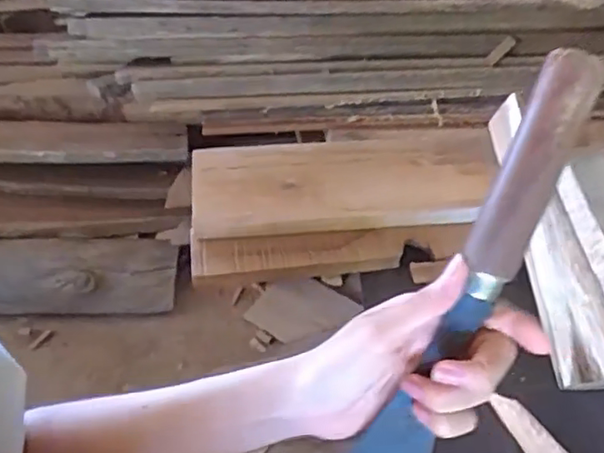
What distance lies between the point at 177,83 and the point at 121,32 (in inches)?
9.83

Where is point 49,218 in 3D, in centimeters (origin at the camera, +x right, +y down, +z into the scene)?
(-62.4, -1.9, 152.0)

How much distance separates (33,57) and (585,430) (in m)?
1.647

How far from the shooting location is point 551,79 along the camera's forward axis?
0.980 feet

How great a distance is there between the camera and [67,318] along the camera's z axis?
4.466ft

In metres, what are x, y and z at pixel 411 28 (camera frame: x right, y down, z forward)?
(0.255, -0.461, 1.425)

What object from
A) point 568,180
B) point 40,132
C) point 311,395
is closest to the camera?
point 311,395

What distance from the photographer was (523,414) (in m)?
0.395

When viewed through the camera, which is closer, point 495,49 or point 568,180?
point 568,180

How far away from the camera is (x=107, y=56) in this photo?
1.546 m

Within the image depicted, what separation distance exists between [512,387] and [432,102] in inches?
41.07

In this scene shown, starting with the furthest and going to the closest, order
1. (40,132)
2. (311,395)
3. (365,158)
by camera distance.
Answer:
(40,132), (365,158), (311,395)

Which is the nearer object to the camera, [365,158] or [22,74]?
[365,158]

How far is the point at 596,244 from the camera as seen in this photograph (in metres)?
0.416

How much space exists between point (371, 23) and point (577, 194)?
1.092 m

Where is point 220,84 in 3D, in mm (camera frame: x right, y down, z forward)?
(-186, -323, 1397)

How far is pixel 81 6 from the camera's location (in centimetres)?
148.2

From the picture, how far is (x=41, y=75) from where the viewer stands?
1.646 m

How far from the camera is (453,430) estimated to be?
0.307 metres

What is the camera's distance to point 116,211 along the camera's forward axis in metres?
1.515

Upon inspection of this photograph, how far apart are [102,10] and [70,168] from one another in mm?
385

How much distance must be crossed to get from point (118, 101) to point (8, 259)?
1.677ft

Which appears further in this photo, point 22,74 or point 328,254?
point 22,74
